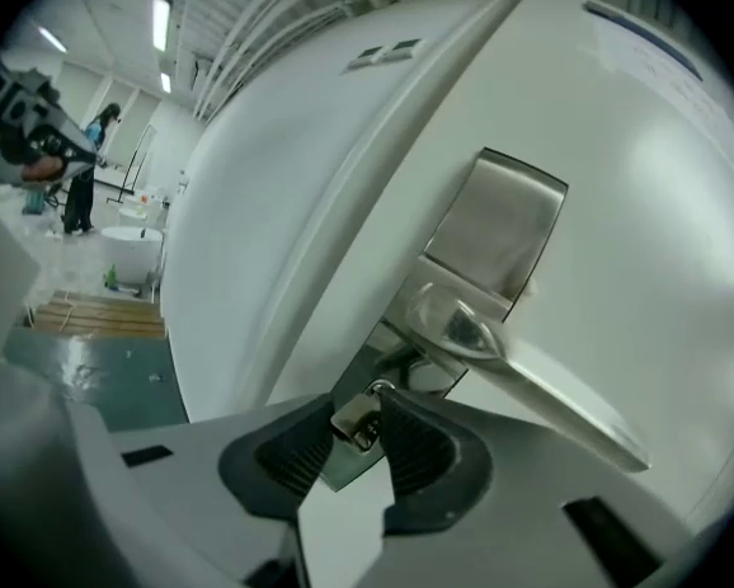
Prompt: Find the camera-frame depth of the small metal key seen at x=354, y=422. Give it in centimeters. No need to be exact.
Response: 10 centimeters

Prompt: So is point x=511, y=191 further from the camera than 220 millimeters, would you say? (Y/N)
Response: N

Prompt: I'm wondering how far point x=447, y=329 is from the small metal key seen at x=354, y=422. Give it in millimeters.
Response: 78 millimeters

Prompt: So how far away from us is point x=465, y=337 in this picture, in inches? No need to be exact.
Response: 4 inches

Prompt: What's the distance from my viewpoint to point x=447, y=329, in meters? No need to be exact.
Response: 0.11 meters

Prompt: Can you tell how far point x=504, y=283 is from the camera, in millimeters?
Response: 104 millimeters

